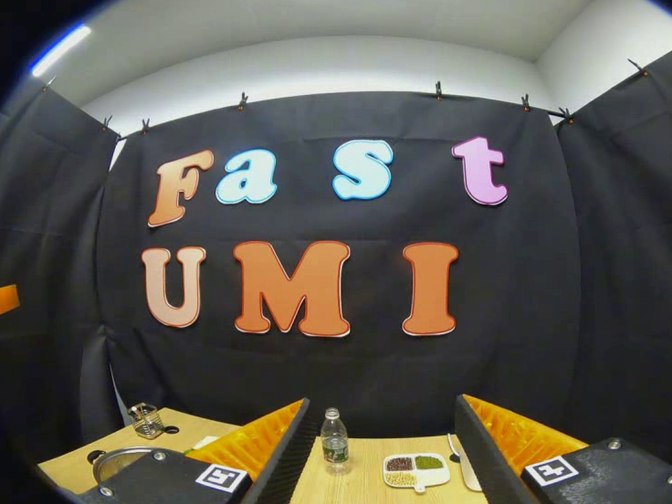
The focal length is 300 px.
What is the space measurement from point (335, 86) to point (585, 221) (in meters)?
1.29

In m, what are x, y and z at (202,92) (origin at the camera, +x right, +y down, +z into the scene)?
(-0.776, -1.003, 1.273)

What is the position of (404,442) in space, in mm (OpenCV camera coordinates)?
(165, 585, 623)

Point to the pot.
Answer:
(114, 462)

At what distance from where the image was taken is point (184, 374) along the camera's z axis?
2.735ft

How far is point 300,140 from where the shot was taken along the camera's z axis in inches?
37.04

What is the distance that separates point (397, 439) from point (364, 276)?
1.787 feet

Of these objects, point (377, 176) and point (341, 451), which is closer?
point (341, 451)

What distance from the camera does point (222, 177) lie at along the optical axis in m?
0.93

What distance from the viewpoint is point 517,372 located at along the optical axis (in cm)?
69.5

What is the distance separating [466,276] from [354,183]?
467 mm

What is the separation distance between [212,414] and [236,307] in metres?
0.46

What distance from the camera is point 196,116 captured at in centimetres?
101.5

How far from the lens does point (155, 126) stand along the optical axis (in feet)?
3.38

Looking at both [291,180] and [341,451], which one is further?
[291,180]

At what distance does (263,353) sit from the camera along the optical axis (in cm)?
82.0

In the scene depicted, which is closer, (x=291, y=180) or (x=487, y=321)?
(x=487, y=321)

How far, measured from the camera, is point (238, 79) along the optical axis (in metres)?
1.29
